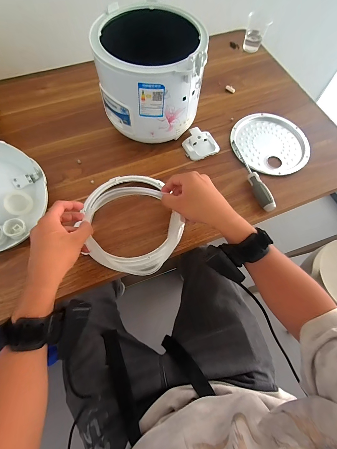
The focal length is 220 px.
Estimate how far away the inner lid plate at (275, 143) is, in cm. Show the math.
Edge pixels: (230, 145), (309, 145)
Real span parallel to the image plane ≈ 18.9 cm
Span in the image = 309 - 230 = 79 px
Distance = focal length * real span / span in the image = 220 * 18.9 / 79 = 52.6 cm
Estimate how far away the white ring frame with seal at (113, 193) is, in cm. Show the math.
Edge pixels: (85, 220), (184, 220)
Real span parallel to the image plane ≈ 18.0 cm
Span in the image = 184 - 85 = 99 px
Distance = focal length * real span / span in the image = 220 * 18.0 / 99 = 40.0 cm
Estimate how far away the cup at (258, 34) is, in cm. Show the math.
Edge pixels: (264, 12), (244, 51)
Real span parallel to the image plane ≈ 13.2 cm
Span in the image = sqrt((264 - 244)^2 + (51 - 12)^2) = 44 px
Distance = focal length * real span / span in the image = 220 * 13.2 / 44 = 66.0 cm
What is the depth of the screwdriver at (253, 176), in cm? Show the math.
Edge pixels: (232, 143), (274, 210)
Real span parallel to the image plane ≈ 17.1 cm
Span in the image = sqrt((274 - 232)^2 + (210 - 143)^2) = 79 px
Distance = focal length * real span / span in the image = 220 * 17.1 / 79 = 47.6 cm
